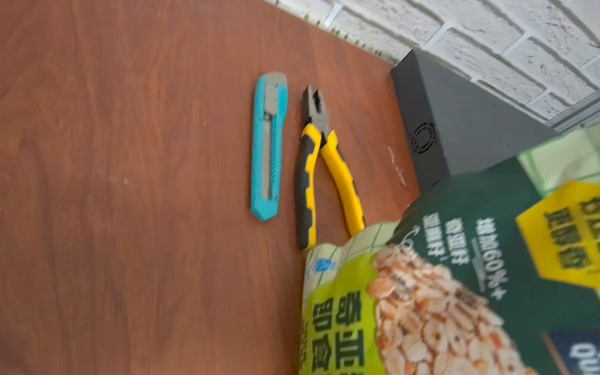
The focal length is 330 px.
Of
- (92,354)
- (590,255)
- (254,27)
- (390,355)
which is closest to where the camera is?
(590,255)

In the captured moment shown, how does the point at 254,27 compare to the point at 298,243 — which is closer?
the point at 298,243

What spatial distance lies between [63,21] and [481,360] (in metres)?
0.352

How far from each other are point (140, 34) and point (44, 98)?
10.6 centimetres

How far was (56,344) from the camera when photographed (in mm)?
170

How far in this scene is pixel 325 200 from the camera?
0.321m

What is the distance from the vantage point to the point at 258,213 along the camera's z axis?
267 millimetres

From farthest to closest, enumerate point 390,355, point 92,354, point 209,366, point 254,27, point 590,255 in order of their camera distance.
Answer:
point 254,27
point 209,366
point 92,354
point 390,355
point 590,255

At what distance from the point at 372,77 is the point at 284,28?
136 millimetres

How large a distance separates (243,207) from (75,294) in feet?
0.419

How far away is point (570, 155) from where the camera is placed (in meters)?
0.155

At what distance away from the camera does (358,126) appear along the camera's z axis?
0.408 m

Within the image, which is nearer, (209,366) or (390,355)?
(390,355)

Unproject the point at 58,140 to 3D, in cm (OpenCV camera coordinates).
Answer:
(-16.4, -2.9, 22.4)

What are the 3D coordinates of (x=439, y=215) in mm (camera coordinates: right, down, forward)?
(75, 15, 176)

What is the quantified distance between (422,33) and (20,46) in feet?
1.621

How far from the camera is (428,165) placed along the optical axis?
0.409 metres

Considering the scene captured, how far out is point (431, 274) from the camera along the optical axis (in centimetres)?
16.4

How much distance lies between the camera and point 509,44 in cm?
56.4

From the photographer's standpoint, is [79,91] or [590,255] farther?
[79,91]

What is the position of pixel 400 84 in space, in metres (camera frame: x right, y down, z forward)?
(0.142, -0.133, 0.484)

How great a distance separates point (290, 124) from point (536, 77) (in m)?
0.541

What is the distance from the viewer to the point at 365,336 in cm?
16.9
